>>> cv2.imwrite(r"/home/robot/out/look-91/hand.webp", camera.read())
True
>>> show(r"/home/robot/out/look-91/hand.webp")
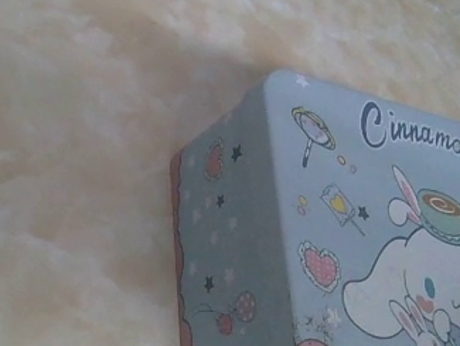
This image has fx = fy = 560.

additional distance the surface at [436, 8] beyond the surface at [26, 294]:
29 cm
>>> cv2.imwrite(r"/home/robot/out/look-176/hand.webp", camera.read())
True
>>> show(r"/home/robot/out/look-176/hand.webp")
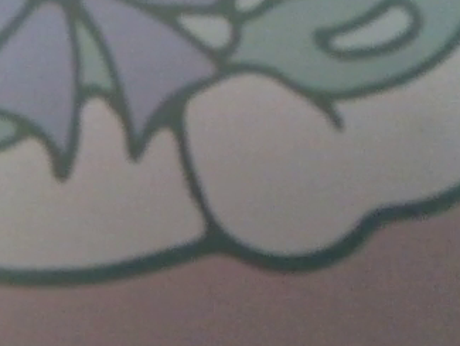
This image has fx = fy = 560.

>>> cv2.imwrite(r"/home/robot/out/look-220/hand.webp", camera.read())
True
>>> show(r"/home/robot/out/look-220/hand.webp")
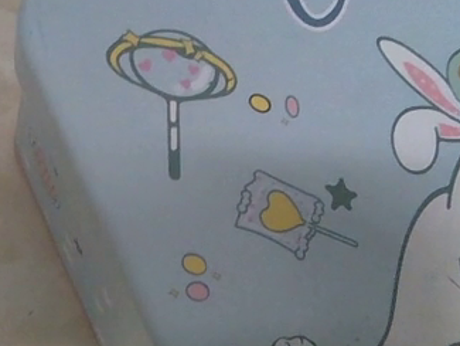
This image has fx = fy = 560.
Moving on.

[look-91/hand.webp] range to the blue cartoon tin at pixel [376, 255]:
22 cm
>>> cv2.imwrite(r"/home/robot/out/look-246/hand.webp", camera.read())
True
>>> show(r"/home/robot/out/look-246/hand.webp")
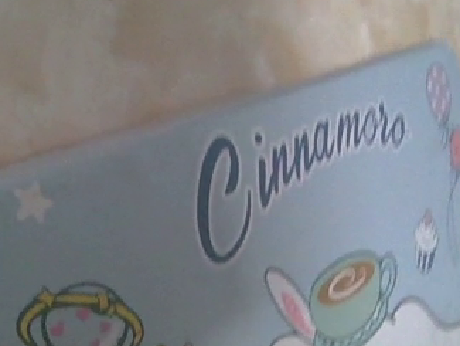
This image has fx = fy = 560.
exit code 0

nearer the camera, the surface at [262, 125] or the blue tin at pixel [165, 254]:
The blue tin at pixel [165, 254]
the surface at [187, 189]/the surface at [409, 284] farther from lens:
The surface at [409, 284]
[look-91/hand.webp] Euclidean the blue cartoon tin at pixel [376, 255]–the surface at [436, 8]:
35 cm
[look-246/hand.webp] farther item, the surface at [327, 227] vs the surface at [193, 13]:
The surface at [193, 13]
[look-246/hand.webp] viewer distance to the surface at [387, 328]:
14 cm
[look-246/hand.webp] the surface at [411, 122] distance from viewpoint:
16 cm
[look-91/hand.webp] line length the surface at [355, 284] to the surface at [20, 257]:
13 cm
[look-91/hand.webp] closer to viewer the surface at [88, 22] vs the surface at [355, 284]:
The surface at [355, 284]
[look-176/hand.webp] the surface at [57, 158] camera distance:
5 cm
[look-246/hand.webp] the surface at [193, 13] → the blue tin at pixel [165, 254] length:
14 cm
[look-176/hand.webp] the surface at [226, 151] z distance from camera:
5 cm
